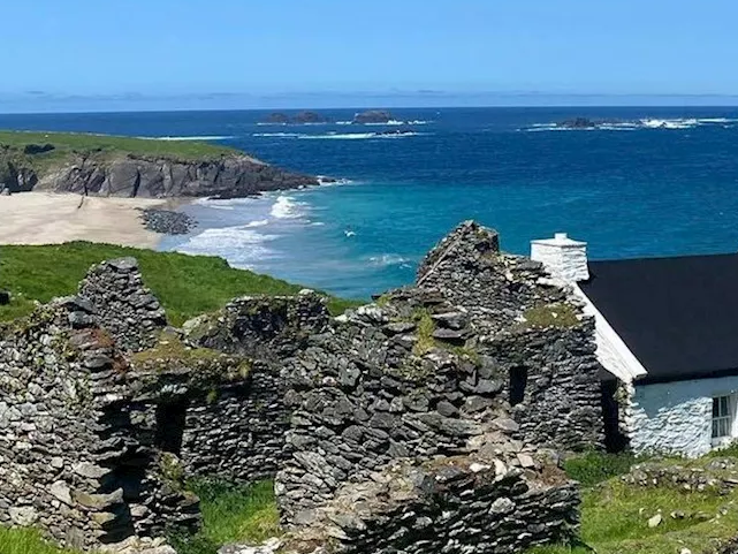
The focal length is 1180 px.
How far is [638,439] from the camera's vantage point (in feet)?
105

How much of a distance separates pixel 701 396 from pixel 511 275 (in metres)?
6.63

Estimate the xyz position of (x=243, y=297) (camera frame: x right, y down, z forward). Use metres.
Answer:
(-2.75, 0.45, 25.83)

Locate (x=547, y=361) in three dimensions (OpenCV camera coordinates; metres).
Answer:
(4.60, 2.16, 30.20)

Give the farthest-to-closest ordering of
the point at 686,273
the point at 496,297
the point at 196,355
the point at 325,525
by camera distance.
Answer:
the point at 686,273 > the point at 496,297 > the point at 196,355 > the point at 325,525

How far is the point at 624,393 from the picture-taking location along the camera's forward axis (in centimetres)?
3192

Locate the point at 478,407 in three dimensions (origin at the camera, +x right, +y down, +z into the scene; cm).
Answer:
(138, 164, 1480)

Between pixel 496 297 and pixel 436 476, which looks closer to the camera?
pixel 436 476

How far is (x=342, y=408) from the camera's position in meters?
15.5

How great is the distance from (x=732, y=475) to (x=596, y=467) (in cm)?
874

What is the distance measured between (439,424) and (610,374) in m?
18.3

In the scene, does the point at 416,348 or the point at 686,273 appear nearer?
the point at 416,348

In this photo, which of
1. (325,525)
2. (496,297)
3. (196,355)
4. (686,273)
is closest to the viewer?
(325,525)

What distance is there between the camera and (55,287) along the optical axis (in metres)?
43.0

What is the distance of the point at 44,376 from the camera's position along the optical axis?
48.2 ft

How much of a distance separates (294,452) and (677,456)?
1711 centimetres

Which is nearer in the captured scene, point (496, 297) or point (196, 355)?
point (196, 355)

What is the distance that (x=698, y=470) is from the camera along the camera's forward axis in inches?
821

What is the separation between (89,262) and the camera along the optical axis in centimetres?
4753

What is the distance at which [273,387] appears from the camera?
2241 cm

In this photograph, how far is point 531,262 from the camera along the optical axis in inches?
1257

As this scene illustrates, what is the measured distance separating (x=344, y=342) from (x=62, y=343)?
3570 mm

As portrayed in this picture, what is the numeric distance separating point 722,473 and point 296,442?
822 cm
